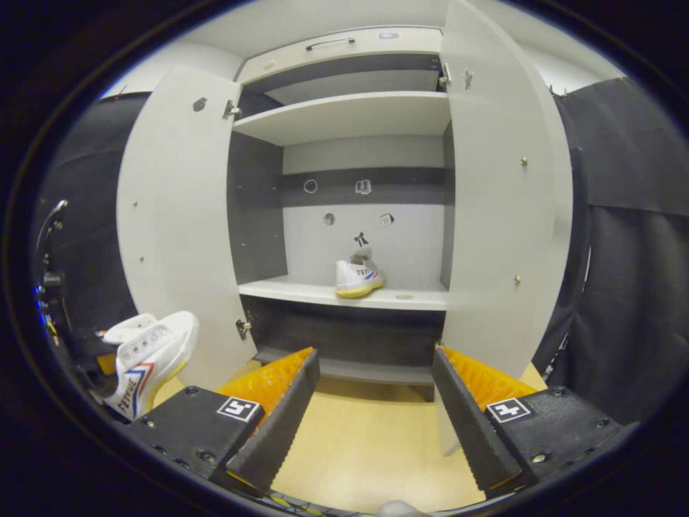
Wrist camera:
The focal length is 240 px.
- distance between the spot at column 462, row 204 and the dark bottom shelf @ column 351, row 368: 44.3 centimetres
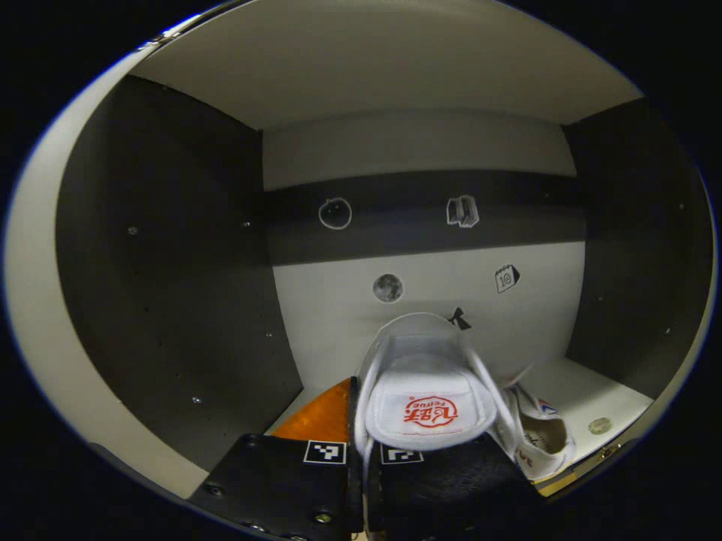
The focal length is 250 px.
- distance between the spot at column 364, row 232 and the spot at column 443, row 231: 7.6 centimetres
